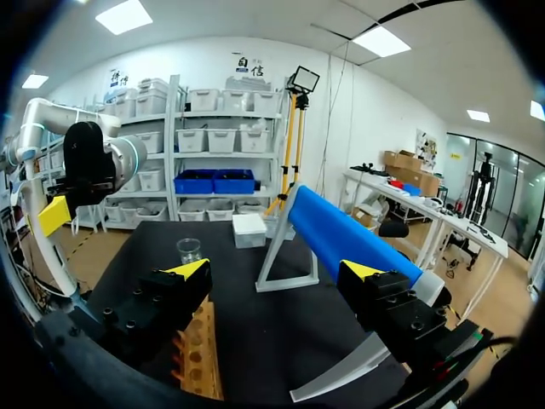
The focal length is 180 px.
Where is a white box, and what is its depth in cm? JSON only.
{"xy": [249, 227], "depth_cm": 58.5}
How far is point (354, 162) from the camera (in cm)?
273.5
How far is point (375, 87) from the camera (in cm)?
237.9
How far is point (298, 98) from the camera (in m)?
1.662
